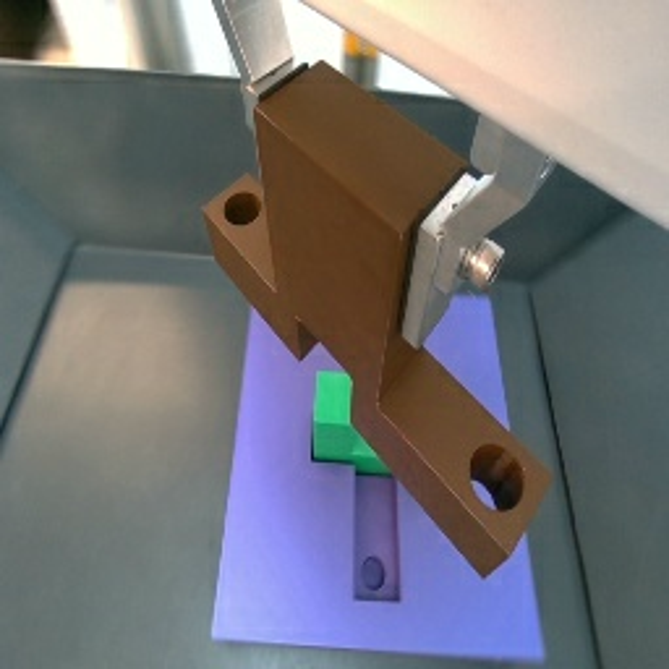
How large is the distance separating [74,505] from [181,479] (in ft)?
0.306

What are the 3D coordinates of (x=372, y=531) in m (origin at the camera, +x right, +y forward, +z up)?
(0.036, 0.327, -0.119)

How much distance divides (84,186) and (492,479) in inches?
17.73

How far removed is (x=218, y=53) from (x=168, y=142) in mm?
101

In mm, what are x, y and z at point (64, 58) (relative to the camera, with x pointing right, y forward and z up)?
(-329, 505, 258)

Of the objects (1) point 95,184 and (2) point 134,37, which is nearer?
(2) point 134,37

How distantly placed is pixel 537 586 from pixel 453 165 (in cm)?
33.8

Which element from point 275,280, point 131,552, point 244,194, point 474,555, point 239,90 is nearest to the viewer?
point 474,555

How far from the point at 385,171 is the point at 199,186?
0.356 metres

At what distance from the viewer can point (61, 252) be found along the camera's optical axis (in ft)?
1.501

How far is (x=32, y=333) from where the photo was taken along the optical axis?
1.367 feet

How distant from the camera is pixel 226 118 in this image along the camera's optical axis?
383 mm

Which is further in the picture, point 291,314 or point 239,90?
point 239,90

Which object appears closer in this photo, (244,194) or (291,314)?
(291,314)

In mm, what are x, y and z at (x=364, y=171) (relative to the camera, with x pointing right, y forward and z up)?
(10, 113, 34)

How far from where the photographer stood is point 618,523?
1.100ft

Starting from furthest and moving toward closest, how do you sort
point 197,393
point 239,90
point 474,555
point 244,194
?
point 197,393
point 239,90
point 244,194
point 474,555

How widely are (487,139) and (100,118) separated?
1.341 feet

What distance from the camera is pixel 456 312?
1.275ft

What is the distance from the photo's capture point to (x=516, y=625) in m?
0.285

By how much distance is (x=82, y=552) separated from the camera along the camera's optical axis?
344 mm

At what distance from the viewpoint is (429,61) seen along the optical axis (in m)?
0.076

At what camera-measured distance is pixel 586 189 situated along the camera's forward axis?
15.50 inches
